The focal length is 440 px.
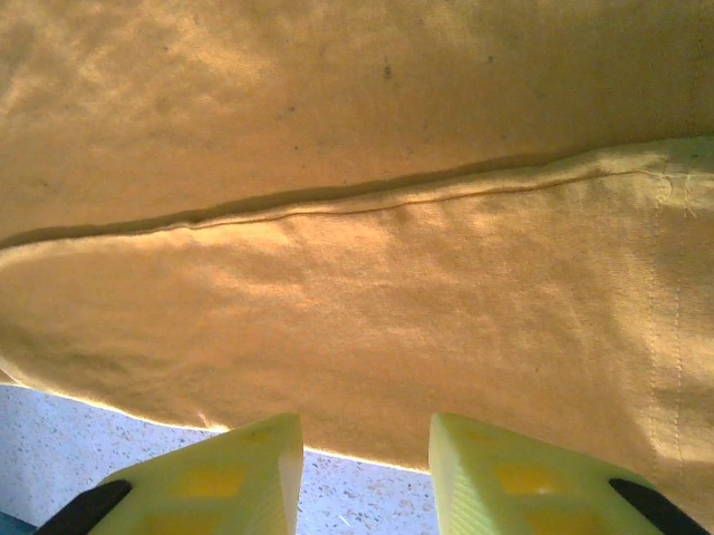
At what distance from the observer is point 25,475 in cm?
36.5

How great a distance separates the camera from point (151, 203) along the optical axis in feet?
0.673

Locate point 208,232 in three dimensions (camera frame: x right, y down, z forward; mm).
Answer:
(-67, -18, 193)

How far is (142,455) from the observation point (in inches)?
11.04

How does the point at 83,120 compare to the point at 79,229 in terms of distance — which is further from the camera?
the point at 79,229

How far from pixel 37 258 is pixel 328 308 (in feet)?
0.641

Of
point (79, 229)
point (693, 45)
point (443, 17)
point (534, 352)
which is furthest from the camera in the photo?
point (79, 229)

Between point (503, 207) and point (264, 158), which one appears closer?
point (503, 207)

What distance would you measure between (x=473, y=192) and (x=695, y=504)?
0.130 m

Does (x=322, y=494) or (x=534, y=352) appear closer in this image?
(x=534, y=352)

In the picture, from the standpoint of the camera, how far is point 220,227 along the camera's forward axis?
189mm

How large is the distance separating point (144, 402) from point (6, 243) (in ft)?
0.444

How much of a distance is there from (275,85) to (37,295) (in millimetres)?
219

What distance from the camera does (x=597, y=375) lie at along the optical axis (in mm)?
146

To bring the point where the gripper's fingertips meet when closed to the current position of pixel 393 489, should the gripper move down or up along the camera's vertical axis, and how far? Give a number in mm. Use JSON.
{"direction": "down", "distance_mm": 66}

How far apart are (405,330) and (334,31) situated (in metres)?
0.111

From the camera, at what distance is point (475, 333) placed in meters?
0.161

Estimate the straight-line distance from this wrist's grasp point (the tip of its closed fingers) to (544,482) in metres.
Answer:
0.037

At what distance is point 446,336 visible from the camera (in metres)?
0.166

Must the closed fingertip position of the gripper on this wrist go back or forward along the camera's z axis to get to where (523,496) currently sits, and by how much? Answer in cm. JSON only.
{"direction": "back", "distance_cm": 3.0}

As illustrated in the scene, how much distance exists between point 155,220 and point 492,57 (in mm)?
162

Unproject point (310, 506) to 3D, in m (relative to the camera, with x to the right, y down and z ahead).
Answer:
(-0.025, 0.123, 0.228)

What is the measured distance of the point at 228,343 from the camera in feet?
0.707

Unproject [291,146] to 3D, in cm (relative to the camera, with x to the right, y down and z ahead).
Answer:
(-2.6, -4.8, 16.7)

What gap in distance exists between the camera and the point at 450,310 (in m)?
0.162

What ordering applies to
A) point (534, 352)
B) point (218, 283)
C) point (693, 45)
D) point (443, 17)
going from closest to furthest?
1. point (693, 45)
2. point (443, 17)
3. point (534, 352)
4. point (218, 283)

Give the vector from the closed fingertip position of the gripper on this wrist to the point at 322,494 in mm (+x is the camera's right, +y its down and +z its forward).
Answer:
(-20, 79, 128)
